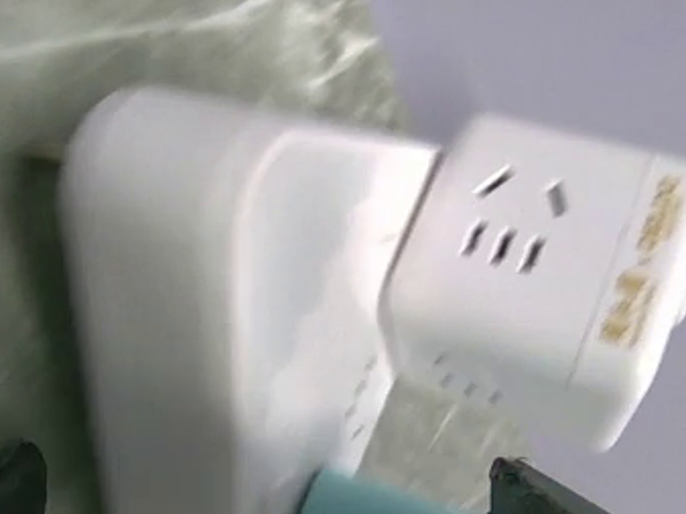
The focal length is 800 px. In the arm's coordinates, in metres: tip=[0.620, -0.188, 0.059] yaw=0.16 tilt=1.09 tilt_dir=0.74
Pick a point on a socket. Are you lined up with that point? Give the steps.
Socket: at (185, 372)
Going straight down, the gripper lands at: (262, 471)
Error right in the image ≈ -0.013 m
Error up in the image ≈ 0.023 m
Image right, in the arm's axes = (cos(yaw), sin(yaw)) = (cos(0.16), sin(0.16)) = (0.987, 0.159)
Image up, in the arm's axes = (-sin(yaw), cos(yaw)) = (-0.159, 0.987)
Move = error right * image right + error up * image up = -0.013 * (0.987, 0.159) + 0.023 * (-0.159, 0.987) = (-0.016, 0.021) m
Target = tip + move = (0.620, -0.188) + (-0.016, 0.021) = (0.604, -0.167) m
Distance to move = sqrt((-0.016)^2 + 0.021^2) = 0.026 m
Lined up (within 0.02 m)? 0.026 >= 0.02, so no
